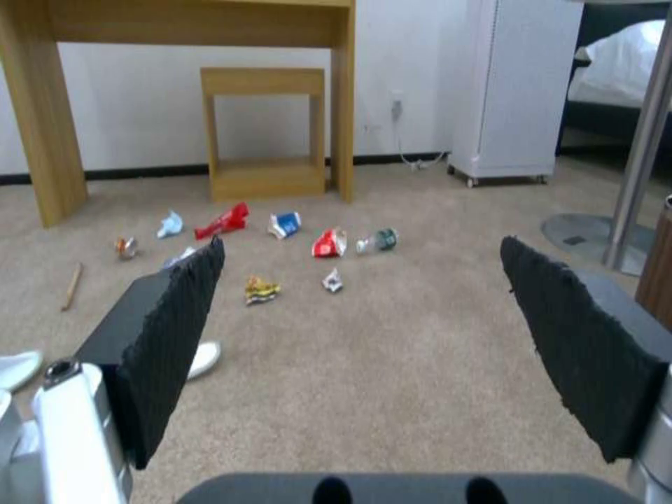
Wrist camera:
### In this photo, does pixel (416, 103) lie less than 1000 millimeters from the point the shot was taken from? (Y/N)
N

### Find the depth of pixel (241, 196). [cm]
170.5 centimeters

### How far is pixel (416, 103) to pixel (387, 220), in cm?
106.9 centimeters

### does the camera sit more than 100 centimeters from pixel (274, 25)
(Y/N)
Y

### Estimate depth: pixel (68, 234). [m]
1.352 meters

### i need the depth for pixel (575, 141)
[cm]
267.2 centimeters

